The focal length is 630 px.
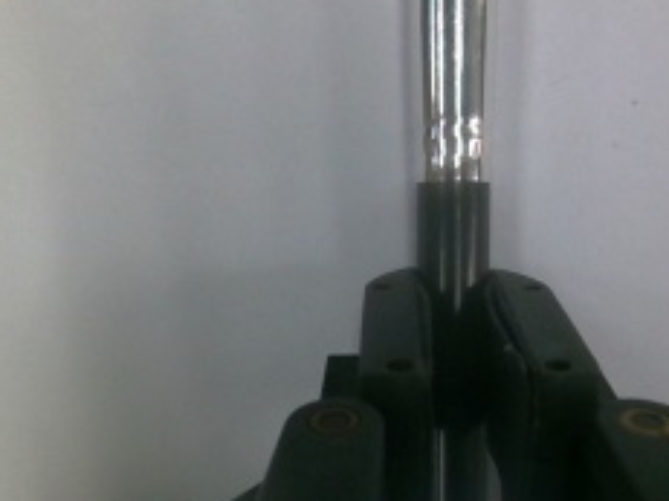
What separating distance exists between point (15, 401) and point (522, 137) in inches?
4.06

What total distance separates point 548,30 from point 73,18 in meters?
0.08

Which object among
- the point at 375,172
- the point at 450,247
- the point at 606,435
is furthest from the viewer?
the point at 375,172

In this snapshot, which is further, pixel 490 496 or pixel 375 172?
pixel 375 172

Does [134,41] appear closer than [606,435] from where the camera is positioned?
No

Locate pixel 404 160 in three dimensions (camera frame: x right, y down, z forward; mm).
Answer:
(12, -15, 109)

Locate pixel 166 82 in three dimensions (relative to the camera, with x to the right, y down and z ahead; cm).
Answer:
(-2.9, -3.0, 11.6)

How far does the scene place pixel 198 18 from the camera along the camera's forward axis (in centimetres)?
11.5

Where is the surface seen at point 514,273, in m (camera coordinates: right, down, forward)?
(0.028, 0.004, 0.097)

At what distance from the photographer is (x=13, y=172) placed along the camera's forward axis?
120mm

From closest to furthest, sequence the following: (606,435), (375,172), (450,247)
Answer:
(606,435), (450,247), (375,172)

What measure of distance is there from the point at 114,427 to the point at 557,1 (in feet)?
0.35

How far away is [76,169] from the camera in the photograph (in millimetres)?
118

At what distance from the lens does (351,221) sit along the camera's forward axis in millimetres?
110

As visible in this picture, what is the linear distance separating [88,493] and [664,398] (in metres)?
0.10

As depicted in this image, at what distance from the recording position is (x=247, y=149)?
11.3 cm

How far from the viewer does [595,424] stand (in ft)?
0.21

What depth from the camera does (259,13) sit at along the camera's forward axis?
0.11 m

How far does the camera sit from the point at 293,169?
11.2cm

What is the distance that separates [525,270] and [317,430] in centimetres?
5.3

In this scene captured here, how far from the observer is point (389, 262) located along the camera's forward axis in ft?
0.36

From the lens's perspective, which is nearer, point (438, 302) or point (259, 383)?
point (438, 302)
